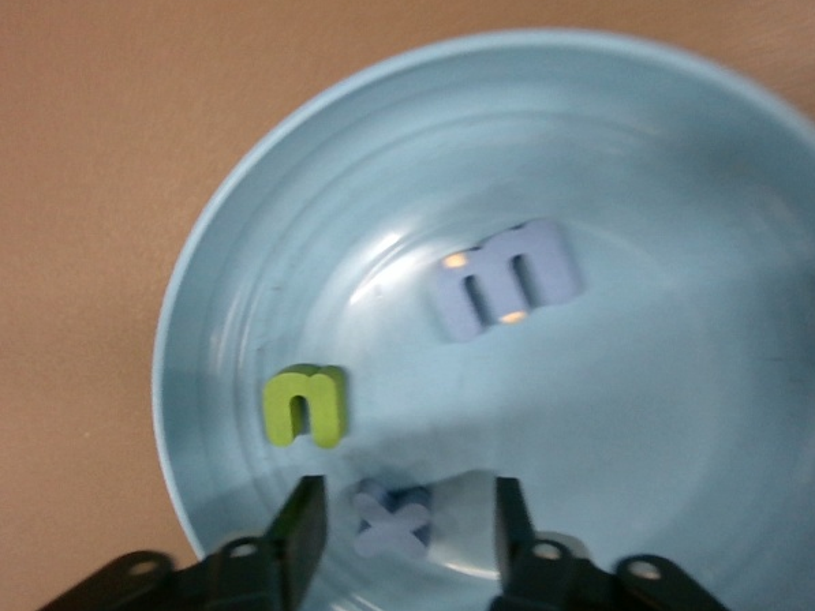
**Question:** Left or right of the claw is the blue plate located at (681, 441)?
**Answer:** I'm going with right.

**Question:** In the wrist cam, what up/down offset separates the end effector's pointing axis from the blue plate located at (681, 441) in inches? Round it.
**Answer:** A correction of 1 inch up.

